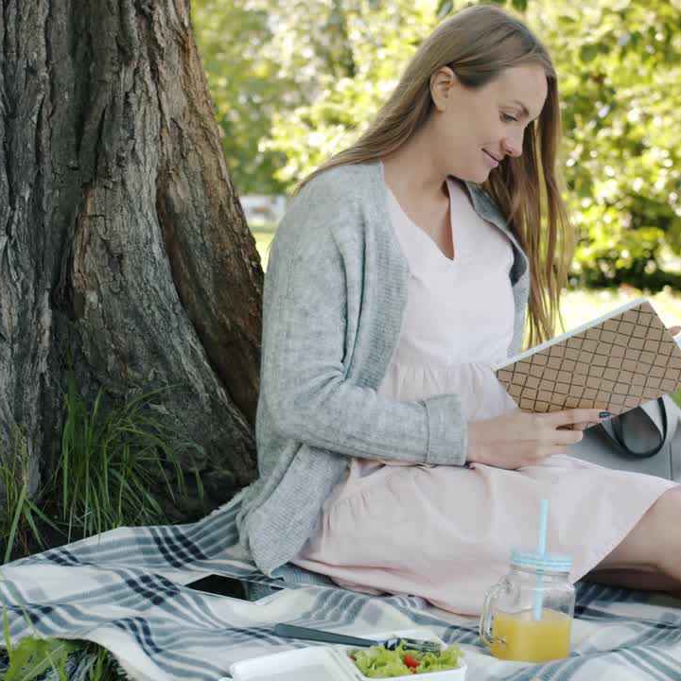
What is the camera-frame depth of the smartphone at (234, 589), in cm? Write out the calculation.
Opposite edges: (187, 585), (282, 588)
Real size across the view ≈ 22.0 cm
Size in pixels = √((282 − 187)² + (588 − 585)²) = 95 px
Focal length ≈ 1140 px
Depth = focal length × real size / size in pixels = 1140 × 22.0 / 95 = 264.0 cm
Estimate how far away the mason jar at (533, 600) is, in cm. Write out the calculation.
Opposite edges: (528, 550), (528, 662)
Real size across the view ≈ 21.0 cm
Size in pixels = 662 − 550 = 112 px
Depth = focal length × real size / size in pixels = 1140 × 21.0 / 112 = 213.8 cm
